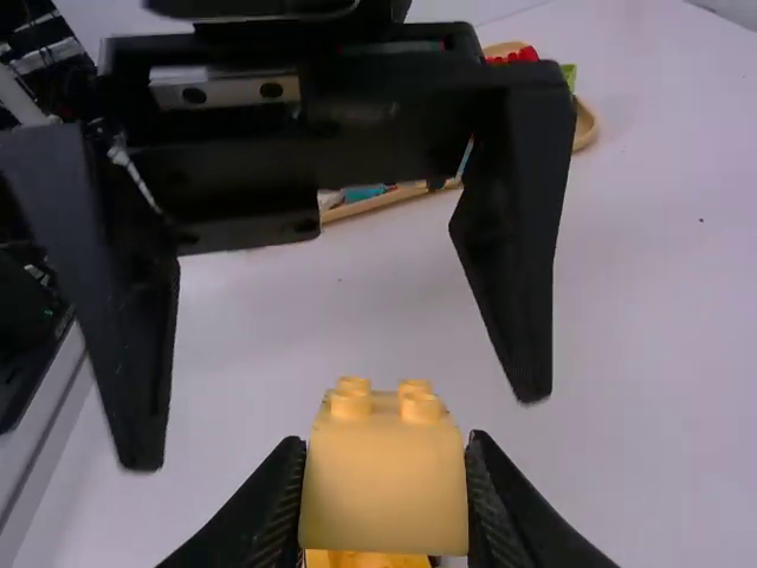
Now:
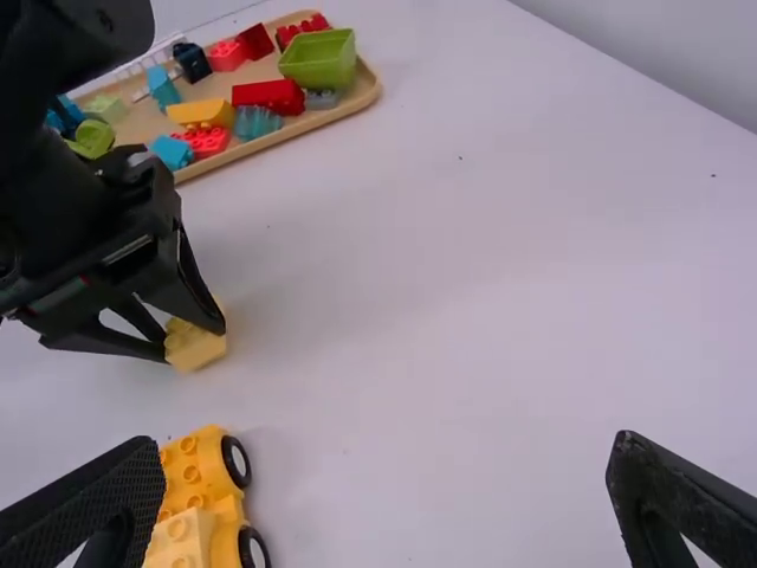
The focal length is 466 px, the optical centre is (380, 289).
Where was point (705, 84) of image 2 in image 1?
out of view
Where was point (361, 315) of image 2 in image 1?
[573, 391]
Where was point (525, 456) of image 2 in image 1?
out of view
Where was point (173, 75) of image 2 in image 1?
hidden
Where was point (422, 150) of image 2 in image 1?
[649, 206]
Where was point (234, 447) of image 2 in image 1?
hidden
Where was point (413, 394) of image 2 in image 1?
[642, 506]
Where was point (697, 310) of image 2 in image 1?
out of view
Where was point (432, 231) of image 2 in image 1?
[664, 305]
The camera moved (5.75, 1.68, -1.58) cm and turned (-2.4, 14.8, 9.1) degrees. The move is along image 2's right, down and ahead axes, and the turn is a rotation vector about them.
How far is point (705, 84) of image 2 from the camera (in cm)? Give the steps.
In image 1: out of view, so can't triangulate
Depth by eye ≈ 37.2 cm
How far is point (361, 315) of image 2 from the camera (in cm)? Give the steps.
In image 1: (573, 391)
Lens distortion: small
With the camera's turn undone = (573, 391) rotated by (2.4, -14.8, -9.1) degrees = (453, 344)
Shift in x = 453 - 361 = 92 px
Pixels from centre = 453 - 380 = 73 px
Depth = (focal length * move right - pixels from centre * move ahead) / shift = (466 * 5.75 - 73 * (-1.58)) / 92 = (2679.5 - (-115.34)) / 92 = 2794.84 / 92 = 30.4 cm
